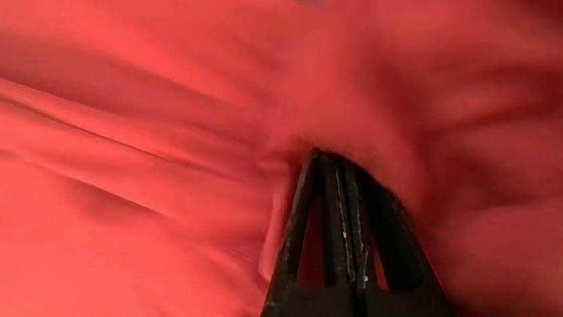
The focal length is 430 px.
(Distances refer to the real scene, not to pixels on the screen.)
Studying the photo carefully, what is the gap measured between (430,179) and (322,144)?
0.030 metres

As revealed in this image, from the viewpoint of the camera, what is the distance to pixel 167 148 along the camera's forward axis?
131 mm

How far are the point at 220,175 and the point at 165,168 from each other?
0.018 meters

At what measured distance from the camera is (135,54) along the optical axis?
0.128 metres

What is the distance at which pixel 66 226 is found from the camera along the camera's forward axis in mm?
147

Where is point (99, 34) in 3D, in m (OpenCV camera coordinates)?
(-0.053, -0.036, 0.128)

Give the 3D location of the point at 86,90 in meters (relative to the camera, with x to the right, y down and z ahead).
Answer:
(-0.059, -0.021, 0.133)

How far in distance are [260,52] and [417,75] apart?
0.043 m

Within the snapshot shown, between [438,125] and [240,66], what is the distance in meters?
0.057

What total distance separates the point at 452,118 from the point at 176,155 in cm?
8.0

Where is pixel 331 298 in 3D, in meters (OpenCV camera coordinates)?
(0.010, 0.027, 0.080)

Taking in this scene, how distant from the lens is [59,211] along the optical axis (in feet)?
0.480

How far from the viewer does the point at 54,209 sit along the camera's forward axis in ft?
0.481

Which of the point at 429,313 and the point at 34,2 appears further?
the point at 34,2

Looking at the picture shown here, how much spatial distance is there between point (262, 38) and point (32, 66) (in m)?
0.071

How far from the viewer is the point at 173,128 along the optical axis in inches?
5.12

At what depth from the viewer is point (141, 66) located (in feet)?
0.424

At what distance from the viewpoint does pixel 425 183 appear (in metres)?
0.111

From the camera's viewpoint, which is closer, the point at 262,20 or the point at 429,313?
the point at 429,313

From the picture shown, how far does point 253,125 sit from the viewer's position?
0.127 m

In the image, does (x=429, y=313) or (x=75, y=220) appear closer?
(x=429, y=313)
